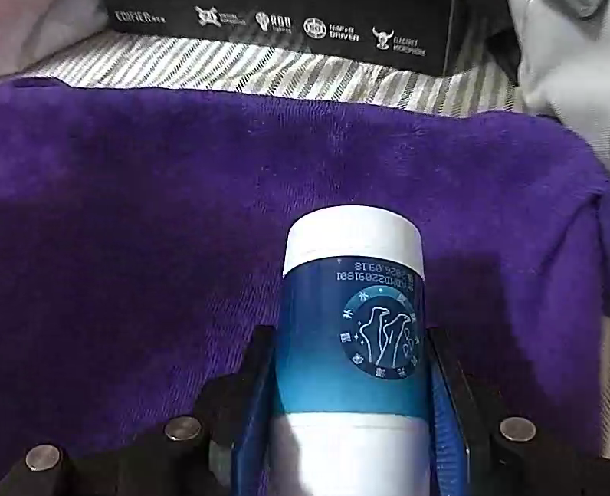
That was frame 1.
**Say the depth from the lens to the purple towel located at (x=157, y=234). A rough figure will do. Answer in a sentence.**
From the viewpoint of this photo, the purple towel located at (x=157, y=234) is 18 cm away.

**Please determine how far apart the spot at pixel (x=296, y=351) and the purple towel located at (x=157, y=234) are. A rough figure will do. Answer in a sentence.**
The spot at pixel (x=296, y=351) and the purple towel located at (x=157, y=234) sit about 10 cm from each other.

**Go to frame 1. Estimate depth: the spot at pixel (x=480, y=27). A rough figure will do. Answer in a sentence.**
Seen from the camera, the spot at pixel (x=480, y=27) lies at a depth of 23 cm.

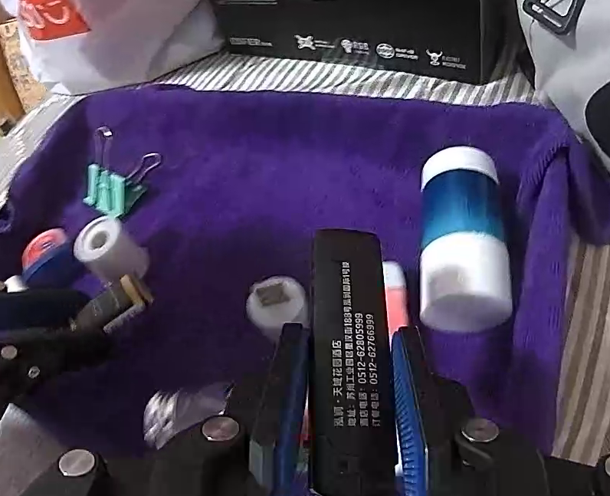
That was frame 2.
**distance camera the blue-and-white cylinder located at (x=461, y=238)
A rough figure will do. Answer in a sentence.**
The depth of the blue-and-white cylinder located at (x=461, y=238) is 17 cm.

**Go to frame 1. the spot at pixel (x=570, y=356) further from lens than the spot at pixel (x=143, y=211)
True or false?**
false

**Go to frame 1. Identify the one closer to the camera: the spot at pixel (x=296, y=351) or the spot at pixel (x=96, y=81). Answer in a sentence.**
Between the spot at pixel (x=296, y=351) and the spot at pixel (x=96, y=81), the lens is nearest to the spot at pixel (x=296, y=351).

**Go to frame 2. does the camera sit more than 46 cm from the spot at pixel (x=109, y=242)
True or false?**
false

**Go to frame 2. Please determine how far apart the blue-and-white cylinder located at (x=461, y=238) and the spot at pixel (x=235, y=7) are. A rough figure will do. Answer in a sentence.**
distance from the blue-and-white cylinder located at (x=461, y=238) to the spot at pixel (x=235, y=7) is roughly 26 cm

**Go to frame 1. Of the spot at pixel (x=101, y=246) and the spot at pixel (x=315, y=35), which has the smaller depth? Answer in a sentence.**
Out of the spot at pixel (x=101, y=246) and the spot at pixel (x=315, y=35), closest to the camera is the spot at pixel (x=101, y=246).

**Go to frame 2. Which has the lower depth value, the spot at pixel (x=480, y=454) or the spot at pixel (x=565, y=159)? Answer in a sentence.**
Of the two, the spot at pixel (x=480, y=454) and the spot at pixel (x=565, y=159), the one nearest the camera is the spot at pixel (x=480, y=454).

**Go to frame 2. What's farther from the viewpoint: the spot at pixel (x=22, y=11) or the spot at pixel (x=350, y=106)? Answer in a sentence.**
Of the spot at pixel (x=22, y=11) and the spot at pixel (x=350, y=106), the one farther from the camera is the spot at pixel (x=22, y=11).

